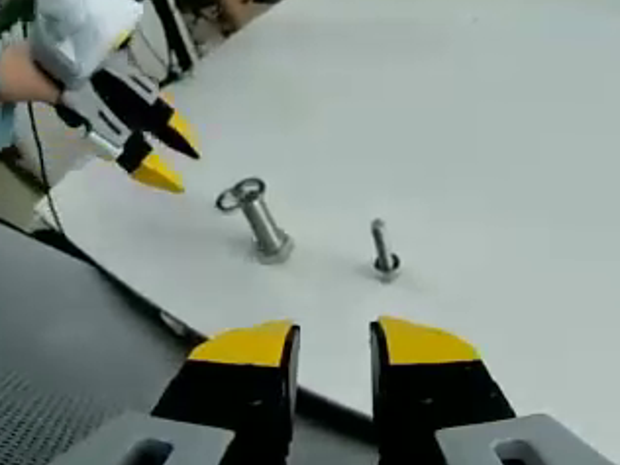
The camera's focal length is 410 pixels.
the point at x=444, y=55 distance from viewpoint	52 centimeters
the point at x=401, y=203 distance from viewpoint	37 centimeters
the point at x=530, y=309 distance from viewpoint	26 centimeters
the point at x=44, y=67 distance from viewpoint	26 centimeters
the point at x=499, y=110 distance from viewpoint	41 centimeters
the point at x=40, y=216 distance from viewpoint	54 centimeters
